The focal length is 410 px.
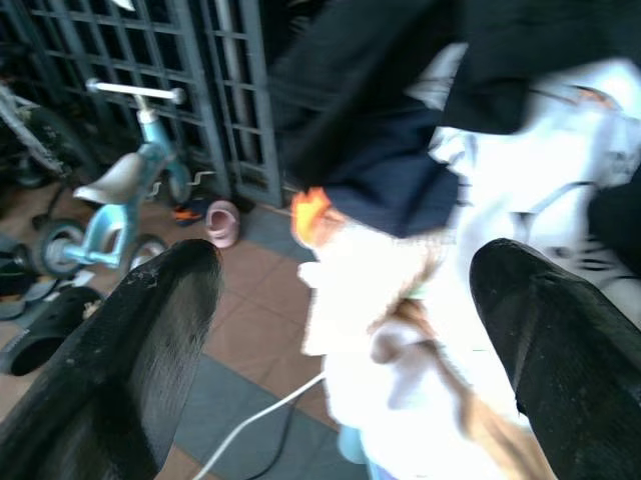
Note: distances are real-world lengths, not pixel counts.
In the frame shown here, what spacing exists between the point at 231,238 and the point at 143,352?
3.919 ft

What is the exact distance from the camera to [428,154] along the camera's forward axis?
8.09 inches

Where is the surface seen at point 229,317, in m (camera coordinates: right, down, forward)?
(-0.245, 0.203, 1.057)

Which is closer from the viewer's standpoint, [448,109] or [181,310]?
[181,310]

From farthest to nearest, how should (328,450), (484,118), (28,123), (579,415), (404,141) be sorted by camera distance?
(28,123)
(328,450)
(404,141)
(484,118)
(579,415)

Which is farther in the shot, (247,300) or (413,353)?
(247,300)

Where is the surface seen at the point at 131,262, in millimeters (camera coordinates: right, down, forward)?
(-490, 60, 1036)

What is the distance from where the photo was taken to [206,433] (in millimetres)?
860

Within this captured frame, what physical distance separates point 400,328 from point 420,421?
0.052 m

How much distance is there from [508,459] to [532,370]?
157 mm

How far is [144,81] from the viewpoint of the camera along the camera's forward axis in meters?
1.273

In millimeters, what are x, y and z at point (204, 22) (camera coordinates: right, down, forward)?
(-317, -574, 1077)

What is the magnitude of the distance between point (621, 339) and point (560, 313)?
0.033ft

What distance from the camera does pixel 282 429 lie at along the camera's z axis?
86.2 cm

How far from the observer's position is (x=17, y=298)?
1.091 m

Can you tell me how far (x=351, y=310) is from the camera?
25.0 cm

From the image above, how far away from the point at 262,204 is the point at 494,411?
1224mm

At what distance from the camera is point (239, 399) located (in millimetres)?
907

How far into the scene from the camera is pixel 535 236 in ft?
0.536

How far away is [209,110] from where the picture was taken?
1188mm

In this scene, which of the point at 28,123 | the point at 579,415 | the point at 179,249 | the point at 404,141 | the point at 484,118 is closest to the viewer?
the point at 579,415

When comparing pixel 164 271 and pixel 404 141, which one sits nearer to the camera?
pixel 164 271

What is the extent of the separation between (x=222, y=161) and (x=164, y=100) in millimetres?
251
